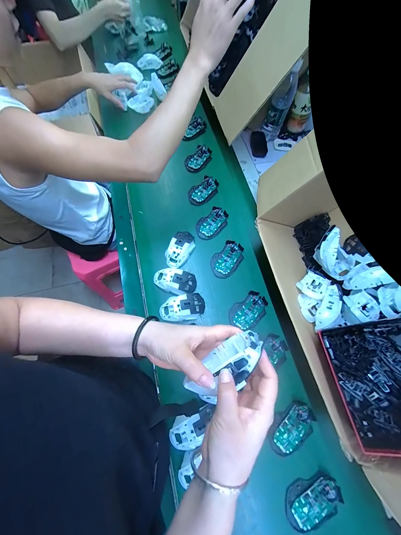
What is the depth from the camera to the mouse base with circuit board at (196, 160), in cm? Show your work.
Edges: (187, 170), (209, 148)
Physical span across the line of sight ≈ 10.9 cm
Span in pixels = sqrt((209 - 187)^2 + (170 - 148)^2) = 31 px
Focal length ≈ 200 px
Distance from the camera = focal length * physical span / span in pixels = 200 * 10.9 / 31 = 70.3 cm
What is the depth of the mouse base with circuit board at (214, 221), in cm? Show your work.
Edges: (198, 236), (226, 211)
Physical span across the line of sight ≈ 11.5 cm
Span in pixels = sqrt((226 - 198)^2 + (236 - 211)^2) = 38 px
Distance from the camera = focal length * physical span / span in pixels = 200 * 11.5 / 38 = 60.5 cm
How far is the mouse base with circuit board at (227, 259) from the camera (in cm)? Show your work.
Edges: (240, 244), (214, 274)
Physical span across the line of sight ≈ 11.5 cm
Span in pixels = sqrt((240 - 214)^2 + (274 - 244)^2) = 40 px
Distance from the camera = focal length * physical span / span in pixels = 200 * 11.5 / 40 = 57.5 cm
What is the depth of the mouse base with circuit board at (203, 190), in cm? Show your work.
Edges: (190, 202), (216, 180)
Physical span across the line of sight ≈ 11.4 cm
Span in pixels = sqrt((216 - 190)^2 + (202 - 180)^2) = 34 px
Distance from the camera = focal length * physical span / span in pixels = 200 * 11.4 / 34 = 67.1 cm
